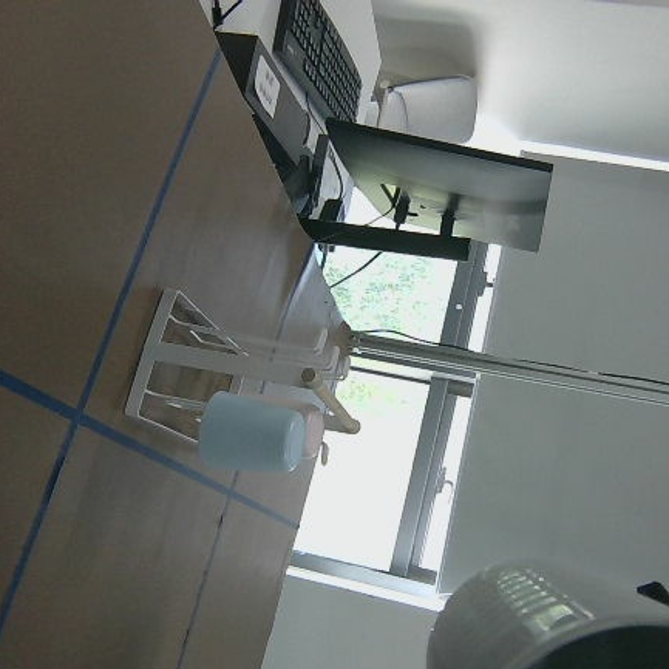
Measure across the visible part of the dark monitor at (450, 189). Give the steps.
Actual span ≈ 31.4 cm
Endpoints: (347, 168), (545, 209)
Span in the image = √((545 − 347)² + (209 − 168)²) = 202 px
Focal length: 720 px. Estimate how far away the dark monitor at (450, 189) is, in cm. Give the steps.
Depth = focal length × actual span / span in the image = 720 × 31.4 / 202 = 111.9 cm
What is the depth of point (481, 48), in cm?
234.6
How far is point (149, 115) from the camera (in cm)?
62.9
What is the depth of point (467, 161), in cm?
97.5
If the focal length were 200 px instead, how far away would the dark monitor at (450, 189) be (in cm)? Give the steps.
Depth = focal length × actual span / span in the image = 200 × 31.4 / 202 = 31.1 cm
